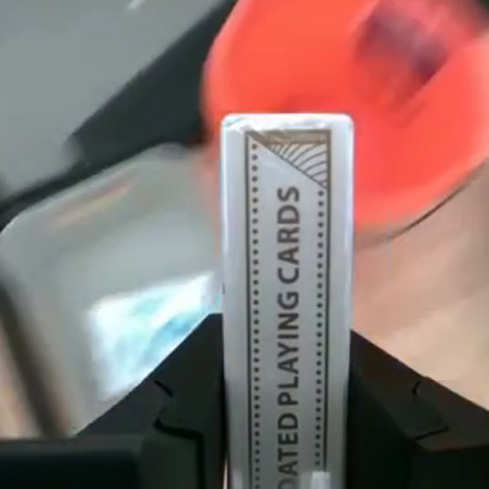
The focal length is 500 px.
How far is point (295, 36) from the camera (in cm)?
33.6
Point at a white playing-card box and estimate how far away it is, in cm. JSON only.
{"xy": [284, 239], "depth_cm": 7.2}
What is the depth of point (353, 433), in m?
0.076
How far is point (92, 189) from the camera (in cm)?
34.8
